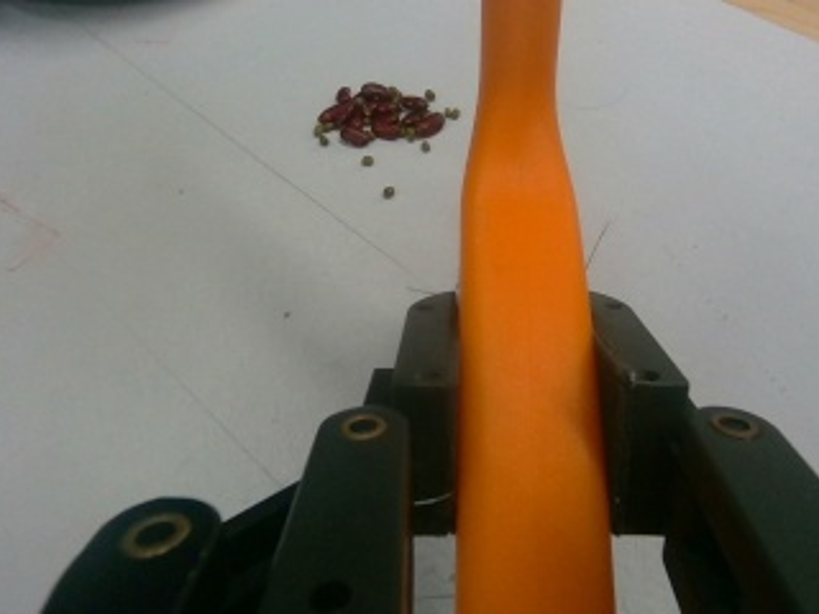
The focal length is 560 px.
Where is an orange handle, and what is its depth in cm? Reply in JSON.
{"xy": [536, 556], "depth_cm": 7.3}
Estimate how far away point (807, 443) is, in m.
0.20
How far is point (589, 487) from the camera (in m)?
0.08
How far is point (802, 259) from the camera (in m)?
0.25
